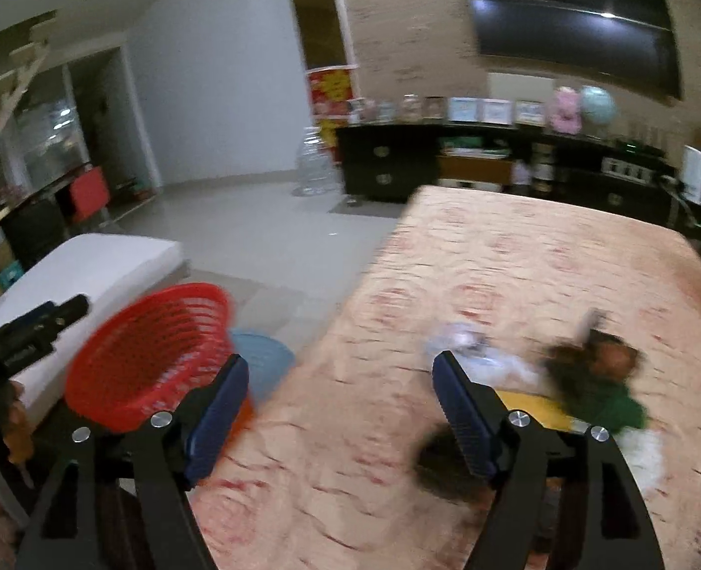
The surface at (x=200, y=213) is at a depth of 2.08 meters.
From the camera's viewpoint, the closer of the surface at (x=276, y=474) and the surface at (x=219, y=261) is the surface at (x=276, y=474).
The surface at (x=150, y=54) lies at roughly 1.96 meters from the camera.
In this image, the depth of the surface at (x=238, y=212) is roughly 1.91 meters.
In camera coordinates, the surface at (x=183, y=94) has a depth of 2.13 meters.
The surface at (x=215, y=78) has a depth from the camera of 1.93 meters.
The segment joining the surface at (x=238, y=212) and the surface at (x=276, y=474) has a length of 1.95 meters.
